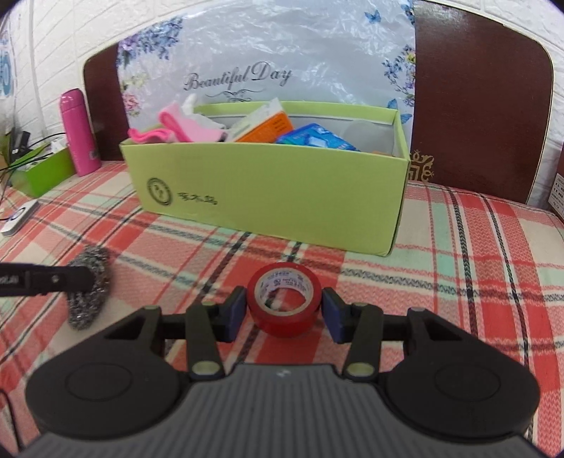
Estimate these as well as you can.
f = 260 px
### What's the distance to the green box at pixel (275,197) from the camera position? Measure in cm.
~20.7 cm

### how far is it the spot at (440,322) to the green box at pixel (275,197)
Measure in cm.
~15.6 cm

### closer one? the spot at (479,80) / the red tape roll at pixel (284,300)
the red tape roll at pixel (284,300)

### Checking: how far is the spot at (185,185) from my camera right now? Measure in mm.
~236 mm

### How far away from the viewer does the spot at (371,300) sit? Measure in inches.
~7.0 in

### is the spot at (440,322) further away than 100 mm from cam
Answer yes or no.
no

